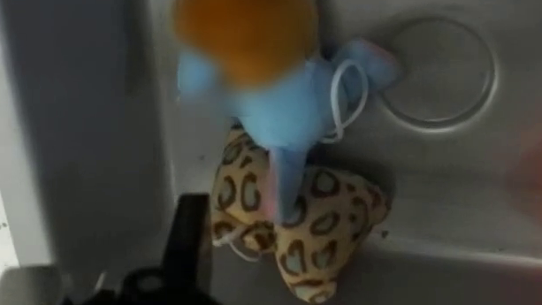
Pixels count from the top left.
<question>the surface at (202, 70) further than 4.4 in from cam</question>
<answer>Yes.</answer>
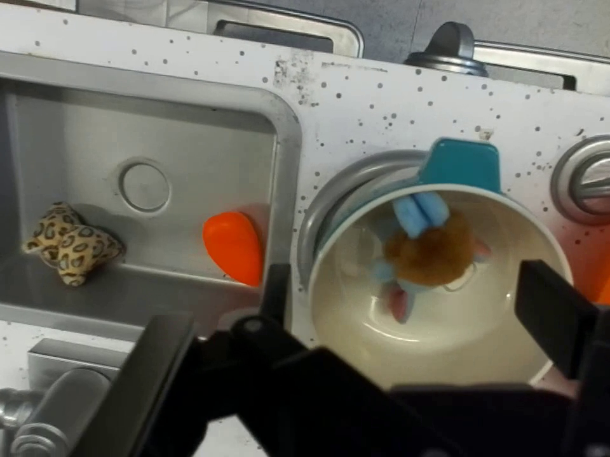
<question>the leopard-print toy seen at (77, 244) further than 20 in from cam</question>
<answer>No.</answer>
